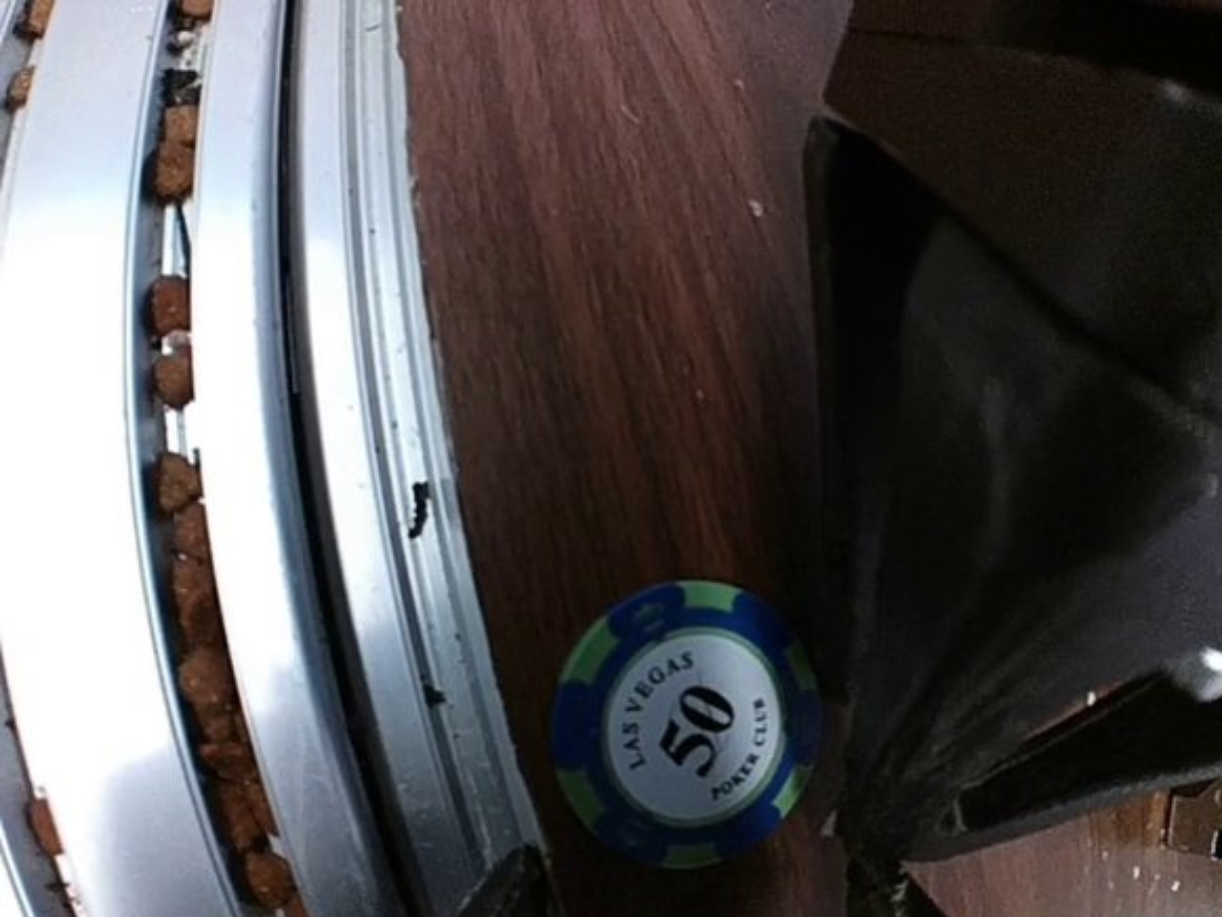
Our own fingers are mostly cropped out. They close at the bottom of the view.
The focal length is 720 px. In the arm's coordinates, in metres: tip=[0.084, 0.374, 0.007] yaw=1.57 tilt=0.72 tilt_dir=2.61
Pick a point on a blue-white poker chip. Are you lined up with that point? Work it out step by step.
Blue-white poker chip: at (688, 709)
Where the gripper would land if lowered straight down: (694, 882)
Gap right in the image ≈ -0.002 m
Gap up in the image ≈ 0.026 m
Image right, in the arm's axes = (cos(yaw), sin(yaw)) = (cos(1.57), sin(1.57)) = (0.001, 1.000)
Image up, in the arm's axes = (-sin(yaw), cos(yaw)) = (-1.000, 0.001)
Move = gap right × image right + gap up × image up = -0.002 × (0.001, 1.000) + 0.026 × (-1.000, 0.001) = (-0.026, -0.002) m
New position = tip + move = (0.084, 0.374) + (-0.026, -0.002) = (0.058, 0.372) m
Distance to move = √((-0.026)² + (-0.002)²) = 0.026 m
Lined up (within 0.02 m)? 0.026 ≥ 0.02, so no
